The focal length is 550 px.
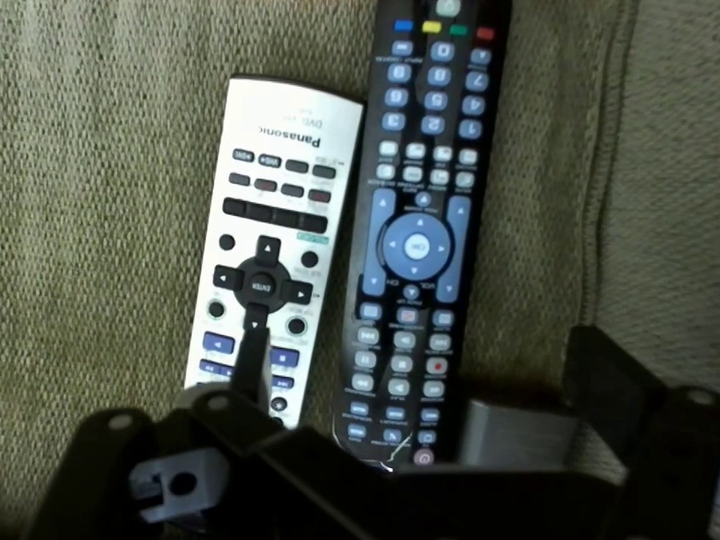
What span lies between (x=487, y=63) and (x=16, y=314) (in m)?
0.22

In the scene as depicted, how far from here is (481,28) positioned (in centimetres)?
19.9

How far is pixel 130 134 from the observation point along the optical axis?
225 mm

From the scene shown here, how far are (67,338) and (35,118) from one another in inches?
3.80

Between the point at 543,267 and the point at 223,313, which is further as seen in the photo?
the point at 543,267

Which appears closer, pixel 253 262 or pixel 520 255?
pixel 253 262

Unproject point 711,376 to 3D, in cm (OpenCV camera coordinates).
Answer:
(10.8, 3.3, 17.9)

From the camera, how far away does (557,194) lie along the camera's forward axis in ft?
0.77

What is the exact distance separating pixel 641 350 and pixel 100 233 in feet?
0.72

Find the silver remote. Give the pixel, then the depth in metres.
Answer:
(278, 251), 0.212 metres

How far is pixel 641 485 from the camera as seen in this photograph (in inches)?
3.36

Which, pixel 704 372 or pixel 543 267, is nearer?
pixel 704 372

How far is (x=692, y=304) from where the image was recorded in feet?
0.62

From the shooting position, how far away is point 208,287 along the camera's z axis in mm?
216

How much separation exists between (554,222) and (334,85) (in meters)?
0.11

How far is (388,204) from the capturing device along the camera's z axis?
0.21 metres

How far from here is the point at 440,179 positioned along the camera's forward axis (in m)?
0.21

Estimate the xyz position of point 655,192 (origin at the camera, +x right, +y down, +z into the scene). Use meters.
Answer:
(0.107, -0.028, 0.210)
